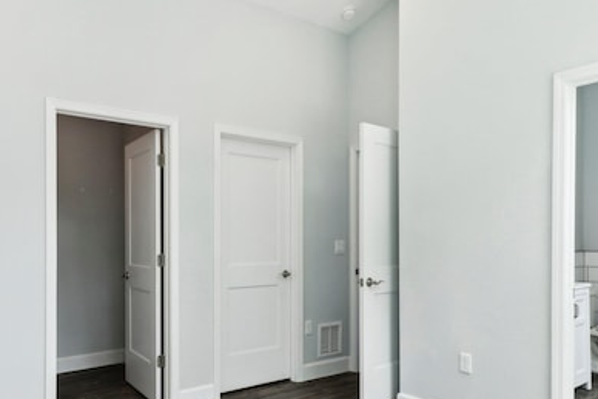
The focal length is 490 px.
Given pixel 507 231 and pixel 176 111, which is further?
pixel 176 111

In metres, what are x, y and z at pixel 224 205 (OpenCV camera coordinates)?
(-0.59, 0.05, 3.80)

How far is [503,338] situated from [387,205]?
47.0 inches

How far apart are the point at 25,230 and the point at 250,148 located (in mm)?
1805

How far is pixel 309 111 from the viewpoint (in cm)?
426

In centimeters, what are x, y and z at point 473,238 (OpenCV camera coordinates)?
(106, 24, 305)

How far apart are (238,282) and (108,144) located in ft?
6.82

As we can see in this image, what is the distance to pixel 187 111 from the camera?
3522 millimetres

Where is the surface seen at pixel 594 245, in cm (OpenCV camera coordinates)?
(294, 48, 506)

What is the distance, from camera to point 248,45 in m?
3.91

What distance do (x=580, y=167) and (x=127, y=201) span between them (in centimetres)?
445

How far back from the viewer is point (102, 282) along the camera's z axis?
461cm

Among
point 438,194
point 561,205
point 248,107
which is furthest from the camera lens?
point 248,107

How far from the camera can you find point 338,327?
4352 mm

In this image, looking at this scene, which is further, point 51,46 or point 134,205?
point 134,205

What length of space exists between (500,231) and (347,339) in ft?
6.49

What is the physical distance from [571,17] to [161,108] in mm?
2481

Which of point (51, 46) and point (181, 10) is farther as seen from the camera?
point (181, 10)

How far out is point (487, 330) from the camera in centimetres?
295

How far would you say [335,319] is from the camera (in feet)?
14.2

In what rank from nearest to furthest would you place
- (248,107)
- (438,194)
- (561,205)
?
(561,205) < (438,194) < (248,107)

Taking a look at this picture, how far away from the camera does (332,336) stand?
4.31 meters

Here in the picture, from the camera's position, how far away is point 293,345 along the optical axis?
408 centimetres
